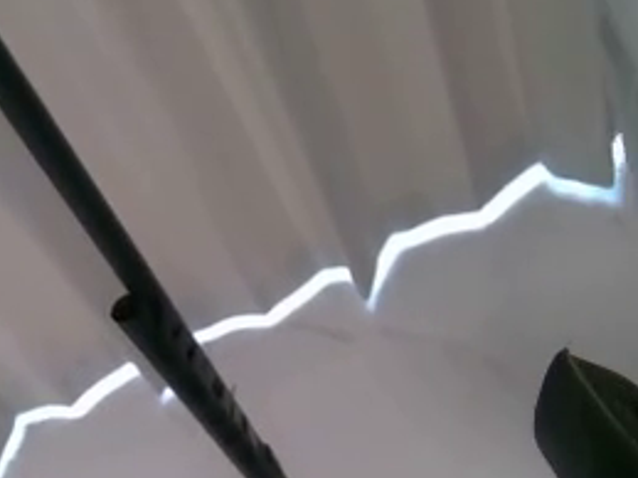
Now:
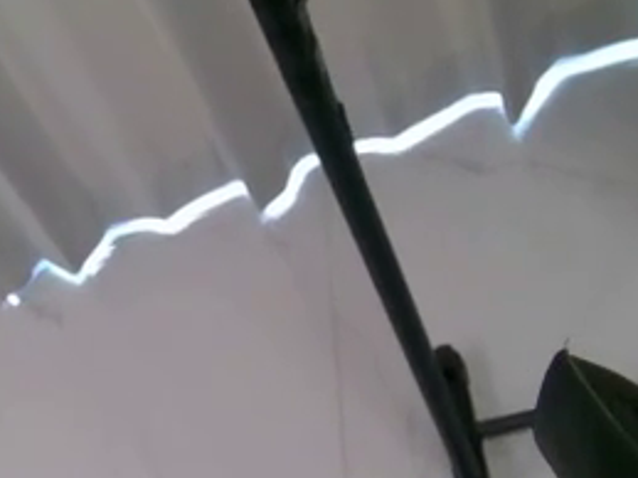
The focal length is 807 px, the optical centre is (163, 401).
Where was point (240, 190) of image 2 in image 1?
[133, 373]
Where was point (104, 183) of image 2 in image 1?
[2, 376]
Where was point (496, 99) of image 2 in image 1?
[345, 273]
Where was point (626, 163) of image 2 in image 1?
[465, 330]
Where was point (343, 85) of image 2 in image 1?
[215, 276]
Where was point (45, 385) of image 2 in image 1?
out of view
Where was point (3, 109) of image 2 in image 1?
out of view
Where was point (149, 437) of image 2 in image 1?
out of view
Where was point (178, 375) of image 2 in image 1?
out of view
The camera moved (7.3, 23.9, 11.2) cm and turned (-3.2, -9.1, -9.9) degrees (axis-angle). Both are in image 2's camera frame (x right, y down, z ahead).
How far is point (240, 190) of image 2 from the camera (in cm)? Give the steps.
Same point in image 1: (133, 373)
Lens distortion: small
Without the rotation = (133, 373) rotated by (3.2, 9.1, 9.9) degrees = (270, 334)
Shift in y = 334 - 190 = 144 px
Pixels from centre = 334 - 401 = -67 px
Depth = (focal length * move down - pixels from centre * move ahead) / shift = (807 * 23.9 - (-67) * 11.2) / 144 = (19287.3 - (-750.4)) / 144 = 20037.7 / 144 = 139.2 cm
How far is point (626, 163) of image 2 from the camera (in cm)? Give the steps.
Same point in image 1: (465, 330)
Lens distortion: too large to triangulate
Depth by eye: about 107.1 cm
